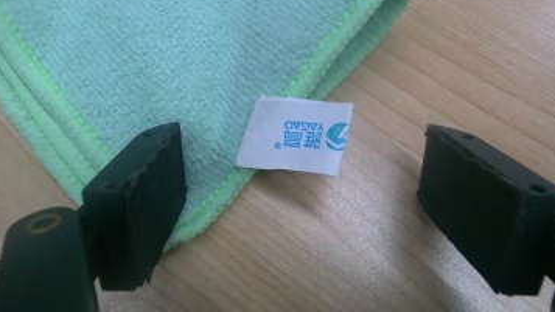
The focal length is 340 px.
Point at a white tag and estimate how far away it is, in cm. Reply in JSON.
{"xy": [294, 135], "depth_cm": 9.0}
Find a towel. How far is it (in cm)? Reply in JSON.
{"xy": [122, 36], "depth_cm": 11.0}
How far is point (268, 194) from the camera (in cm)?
10.6
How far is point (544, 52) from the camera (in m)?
0.124
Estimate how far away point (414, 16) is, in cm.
13.4
